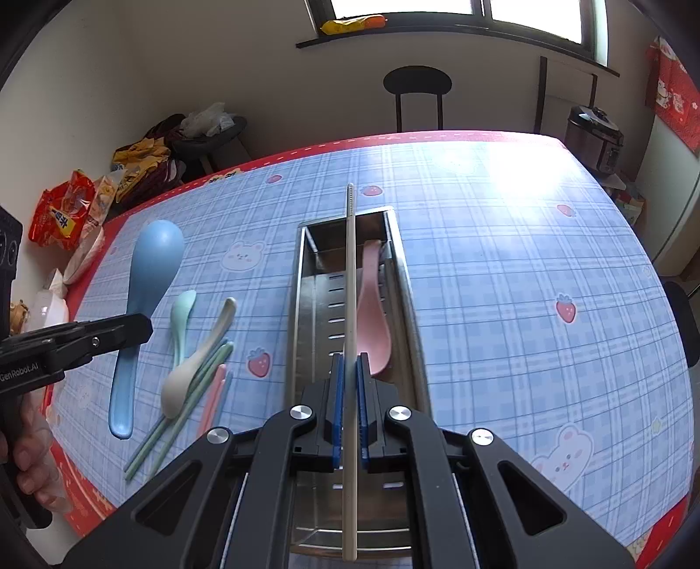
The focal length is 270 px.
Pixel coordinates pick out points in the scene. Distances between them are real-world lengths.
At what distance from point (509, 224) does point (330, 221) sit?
0.20 meters

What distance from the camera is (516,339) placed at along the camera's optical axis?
19.5 centimetres

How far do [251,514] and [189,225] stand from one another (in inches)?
18.78

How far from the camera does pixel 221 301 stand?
28.9cm

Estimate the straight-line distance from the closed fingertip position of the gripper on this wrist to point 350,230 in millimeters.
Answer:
80

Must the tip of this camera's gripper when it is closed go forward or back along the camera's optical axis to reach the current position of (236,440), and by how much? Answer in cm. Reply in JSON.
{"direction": "back", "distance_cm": 6.1}

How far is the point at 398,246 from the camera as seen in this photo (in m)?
0.22

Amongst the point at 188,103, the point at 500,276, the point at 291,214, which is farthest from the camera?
the point at 188,103

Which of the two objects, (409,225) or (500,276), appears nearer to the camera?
(500,276)

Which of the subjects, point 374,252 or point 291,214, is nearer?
point 374,252

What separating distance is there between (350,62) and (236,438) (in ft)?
3.92

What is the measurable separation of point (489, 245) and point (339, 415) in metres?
0.25

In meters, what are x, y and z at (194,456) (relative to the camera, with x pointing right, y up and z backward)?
(-0.041, -0.044, -0.053)

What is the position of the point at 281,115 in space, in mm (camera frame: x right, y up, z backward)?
(-294, 781, -986)

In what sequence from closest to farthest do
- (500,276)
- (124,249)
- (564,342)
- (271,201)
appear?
(564,342)
(500,276)
(271,201)
(124,249)

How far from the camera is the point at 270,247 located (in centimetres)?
31.9

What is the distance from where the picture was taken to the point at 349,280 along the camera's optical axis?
148mm

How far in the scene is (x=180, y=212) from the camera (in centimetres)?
44.7

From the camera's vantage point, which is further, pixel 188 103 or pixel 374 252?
pixel 188 103

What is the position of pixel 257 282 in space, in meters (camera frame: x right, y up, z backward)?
(-0.101, 0.009, -0.292)

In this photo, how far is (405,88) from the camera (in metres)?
0.75

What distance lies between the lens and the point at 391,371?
0.20 metres

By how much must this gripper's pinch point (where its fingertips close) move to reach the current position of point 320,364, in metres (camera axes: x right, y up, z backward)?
(-0.023, -0.025, -0.091)

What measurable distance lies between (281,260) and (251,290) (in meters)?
0.05

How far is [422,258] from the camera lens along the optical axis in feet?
0.86

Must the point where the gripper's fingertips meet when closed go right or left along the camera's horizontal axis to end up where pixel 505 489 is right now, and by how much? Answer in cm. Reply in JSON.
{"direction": "right", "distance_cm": 3.6}

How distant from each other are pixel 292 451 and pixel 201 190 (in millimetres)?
561
